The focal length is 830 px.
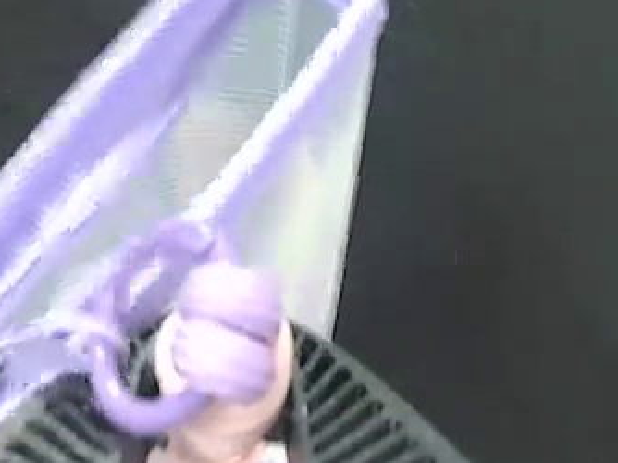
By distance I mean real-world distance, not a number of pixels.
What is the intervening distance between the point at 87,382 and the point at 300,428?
3.0 cm

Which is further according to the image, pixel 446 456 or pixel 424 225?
pixel 424 225

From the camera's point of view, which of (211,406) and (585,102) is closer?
(211,406)

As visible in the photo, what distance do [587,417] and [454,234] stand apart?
9.8 centimetres

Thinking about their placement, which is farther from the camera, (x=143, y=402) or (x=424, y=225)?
(x=424, y=225)

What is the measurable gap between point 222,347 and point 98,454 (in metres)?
0.02

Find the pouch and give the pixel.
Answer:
(222, 134)

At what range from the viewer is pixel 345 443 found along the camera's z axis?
0.10 m

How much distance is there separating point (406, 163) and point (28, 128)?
0.544 ft

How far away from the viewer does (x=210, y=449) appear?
11.8cm

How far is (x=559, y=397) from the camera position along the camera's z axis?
1.209ft

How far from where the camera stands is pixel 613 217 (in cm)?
39.9

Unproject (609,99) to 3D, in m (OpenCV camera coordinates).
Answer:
(0.150, -0.066, 0.417)

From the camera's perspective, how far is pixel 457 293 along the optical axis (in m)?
0.37

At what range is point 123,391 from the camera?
110 millimetres

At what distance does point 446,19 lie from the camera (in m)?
0.41

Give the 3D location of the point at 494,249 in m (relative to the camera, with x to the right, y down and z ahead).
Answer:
(0.085, 0.008, 0.381)

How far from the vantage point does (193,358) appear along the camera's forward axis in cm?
10.8
